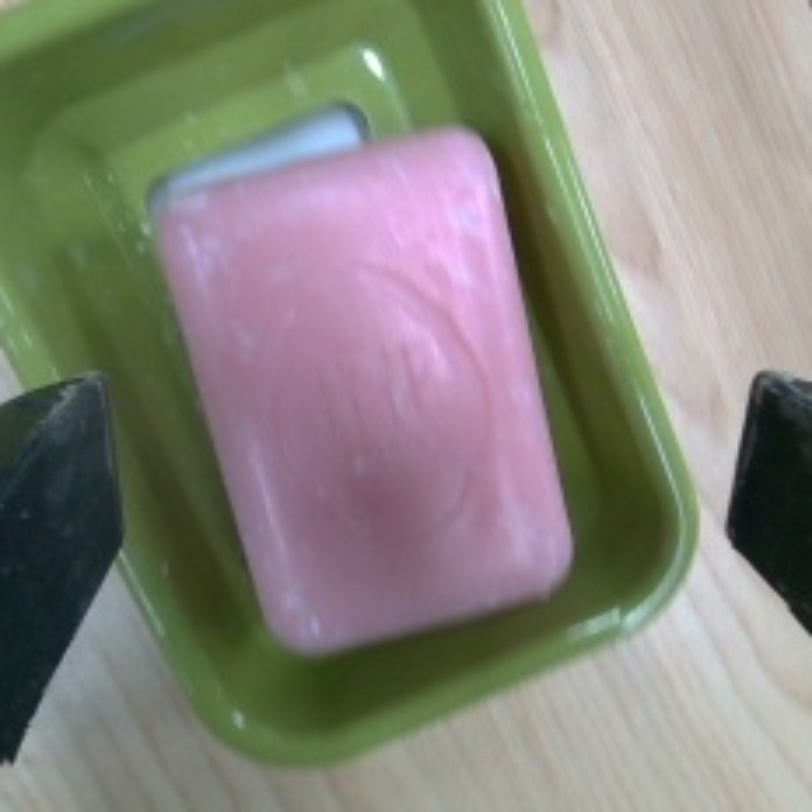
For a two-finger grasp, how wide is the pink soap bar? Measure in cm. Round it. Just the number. 5
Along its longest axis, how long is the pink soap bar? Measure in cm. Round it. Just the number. 7
